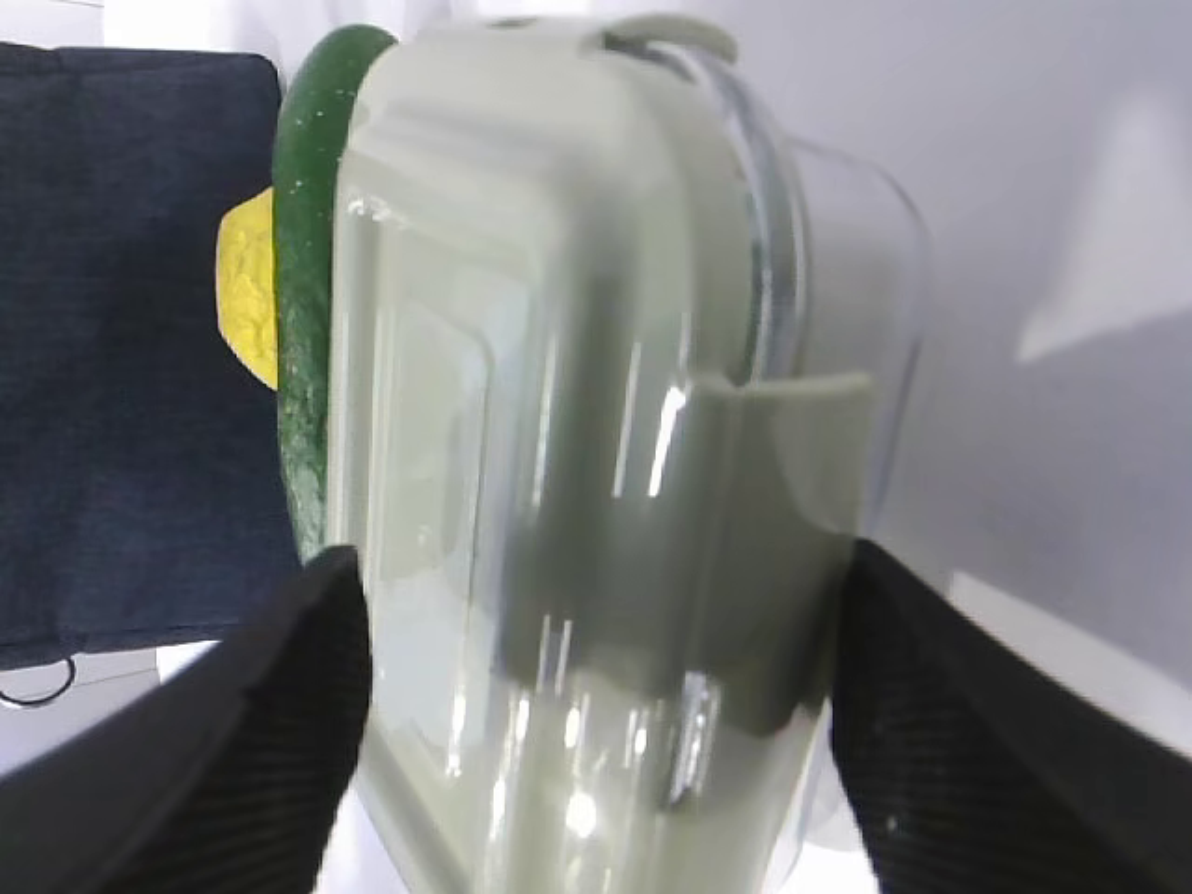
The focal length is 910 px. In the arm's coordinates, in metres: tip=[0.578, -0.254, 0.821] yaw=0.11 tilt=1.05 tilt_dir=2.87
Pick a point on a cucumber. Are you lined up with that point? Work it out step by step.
Cucumber: at (321, 101)
Going straight down, the gripper lands at: (591, 605)
Error right in the image ≈ -0.141 m
Error up in the image ≈ 0.094 m
Image right, in the arm's axes = (cos(yaw), sin(yaw)) = (cos(0.11), sin(0.11)) = (0.994, 0.110)
Image up, in the arm's axes = (-sin(yaw), cos(yaw)) = (-0.110, 0.994)
Move = error right × image right + error up × image up = -0.141 × (0.994, 0.110) + 0.094 × (-0.110, 0.994) = (-0.150, 0.078) m
New position = tip + move = (0.578, -0.254) + (-0.150, 0.078) = (0.428, -0.176) m
Distance to move = √((-0.150)² + 0.078²) = 0.169 m
Lined up (within 0.02 m)? 0.169 ≥ 0.02, so no
